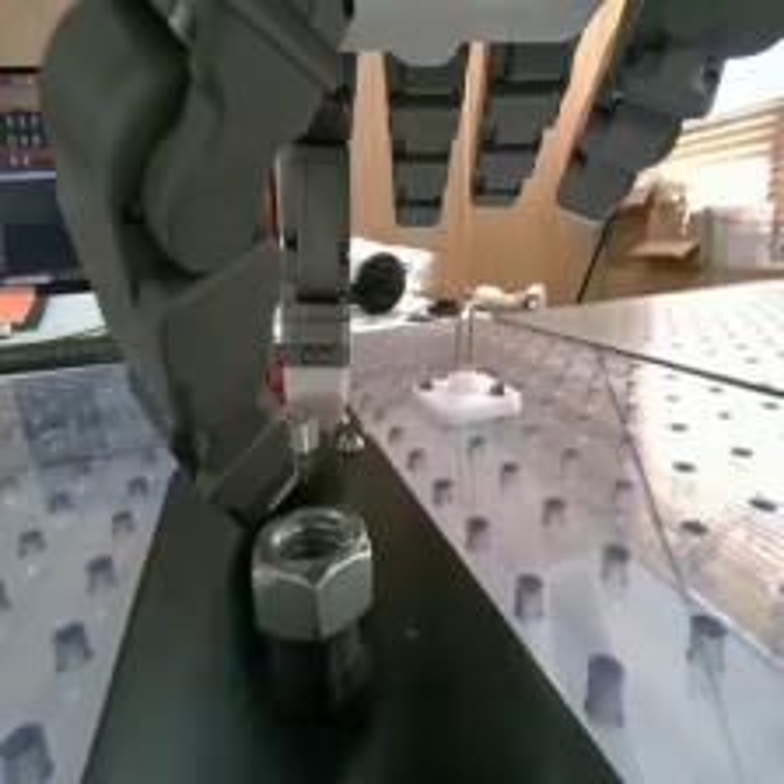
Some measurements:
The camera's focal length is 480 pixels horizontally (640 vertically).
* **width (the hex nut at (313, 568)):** 2 cm
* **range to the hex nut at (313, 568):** 7 cm
